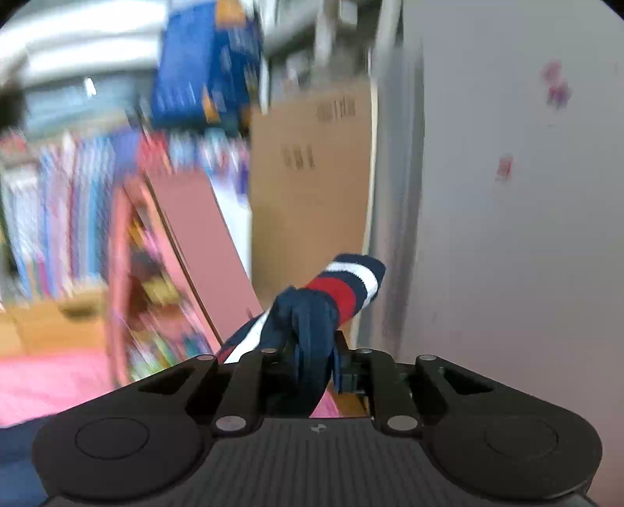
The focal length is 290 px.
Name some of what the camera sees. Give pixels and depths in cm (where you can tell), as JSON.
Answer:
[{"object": "grey wall", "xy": [507, 234]}, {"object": "cardboard box", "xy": [312, 187], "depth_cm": 27.0}, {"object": "bunched navy sleeve", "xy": [308, 324]}]

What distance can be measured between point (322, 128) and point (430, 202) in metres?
0.120

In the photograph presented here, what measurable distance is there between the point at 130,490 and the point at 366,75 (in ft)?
1.030

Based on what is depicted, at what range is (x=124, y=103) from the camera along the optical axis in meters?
0.314

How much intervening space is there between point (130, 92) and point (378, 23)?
365 mm

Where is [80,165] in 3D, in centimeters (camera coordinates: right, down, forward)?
(-32.4, -14.3, 28.9)

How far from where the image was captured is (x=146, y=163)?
13.31 inches

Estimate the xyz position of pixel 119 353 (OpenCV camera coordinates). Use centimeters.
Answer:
(-18.7, 7.8, 22.6)

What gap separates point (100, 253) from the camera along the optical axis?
0.338 meters

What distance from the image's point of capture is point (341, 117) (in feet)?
0.773

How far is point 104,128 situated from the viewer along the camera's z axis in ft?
0.966

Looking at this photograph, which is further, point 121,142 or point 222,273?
point 121,142

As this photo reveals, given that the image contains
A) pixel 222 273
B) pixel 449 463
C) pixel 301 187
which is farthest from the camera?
pixel 301 187

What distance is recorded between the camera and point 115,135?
307 millimetres

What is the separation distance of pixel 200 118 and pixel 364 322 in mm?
320

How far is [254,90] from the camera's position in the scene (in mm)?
365

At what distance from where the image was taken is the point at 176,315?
0.228 metres

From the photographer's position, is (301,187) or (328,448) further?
(301,187)
